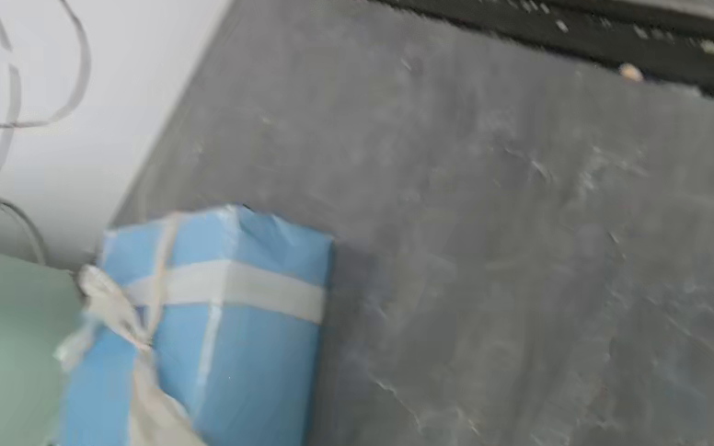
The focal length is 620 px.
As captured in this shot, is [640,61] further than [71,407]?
No

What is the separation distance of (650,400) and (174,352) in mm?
229

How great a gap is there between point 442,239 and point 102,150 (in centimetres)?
39.3

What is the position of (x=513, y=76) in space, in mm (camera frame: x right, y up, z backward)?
(89, 77, -339)

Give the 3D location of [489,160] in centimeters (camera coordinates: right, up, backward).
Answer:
(7.4, 3.2, -33.4)

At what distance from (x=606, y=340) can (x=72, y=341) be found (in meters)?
0.307

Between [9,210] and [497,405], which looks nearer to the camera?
[497,405]

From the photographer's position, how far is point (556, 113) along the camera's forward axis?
0.314 m

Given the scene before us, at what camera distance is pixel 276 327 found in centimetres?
34.0

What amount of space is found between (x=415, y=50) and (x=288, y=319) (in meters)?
0.181

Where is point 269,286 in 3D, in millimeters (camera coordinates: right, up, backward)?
(-46, -32, -341)

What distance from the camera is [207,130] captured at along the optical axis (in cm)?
53.5

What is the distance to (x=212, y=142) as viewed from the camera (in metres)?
0.523

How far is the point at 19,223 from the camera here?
0.588 metres

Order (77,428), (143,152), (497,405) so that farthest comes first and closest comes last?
(143,152) > (77,428) > (497,405)

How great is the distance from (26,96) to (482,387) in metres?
0.460

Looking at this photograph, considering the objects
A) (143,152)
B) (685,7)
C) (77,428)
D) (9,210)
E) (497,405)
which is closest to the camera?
(497,405)

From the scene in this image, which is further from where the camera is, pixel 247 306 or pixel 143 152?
pixel 143 152

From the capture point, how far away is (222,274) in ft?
1.067

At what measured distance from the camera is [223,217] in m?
0.339

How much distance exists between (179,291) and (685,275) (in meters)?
0.249

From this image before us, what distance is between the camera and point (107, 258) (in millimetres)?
399

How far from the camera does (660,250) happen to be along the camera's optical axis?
0.259 m
